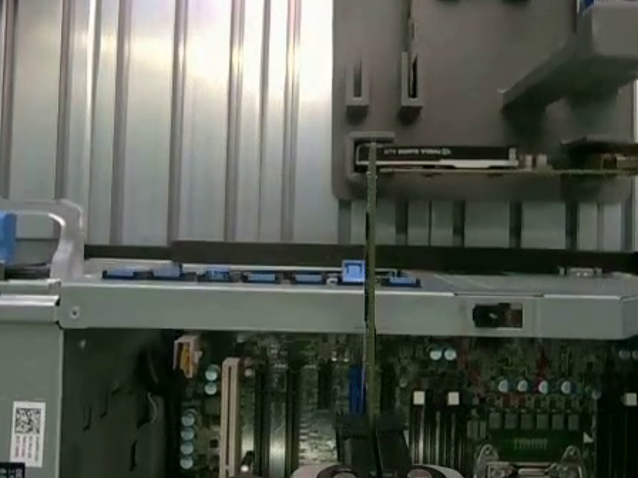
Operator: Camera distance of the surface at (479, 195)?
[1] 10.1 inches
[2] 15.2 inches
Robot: 2
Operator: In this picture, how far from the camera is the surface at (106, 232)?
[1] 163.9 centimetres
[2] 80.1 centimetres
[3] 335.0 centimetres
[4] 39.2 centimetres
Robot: 4
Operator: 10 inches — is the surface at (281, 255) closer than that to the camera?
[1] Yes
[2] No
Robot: 2
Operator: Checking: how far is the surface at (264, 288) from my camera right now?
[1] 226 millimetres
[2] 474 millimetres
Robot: 1
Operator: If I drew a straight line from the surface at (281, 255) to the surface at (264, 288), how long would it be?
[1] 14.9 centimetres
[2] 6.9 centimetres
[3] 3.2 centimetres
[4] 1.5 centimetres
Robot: 1
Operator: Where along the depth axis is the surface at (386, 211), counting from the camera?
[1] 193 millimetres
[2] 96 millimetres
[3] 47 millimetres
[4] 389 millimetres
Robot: 4
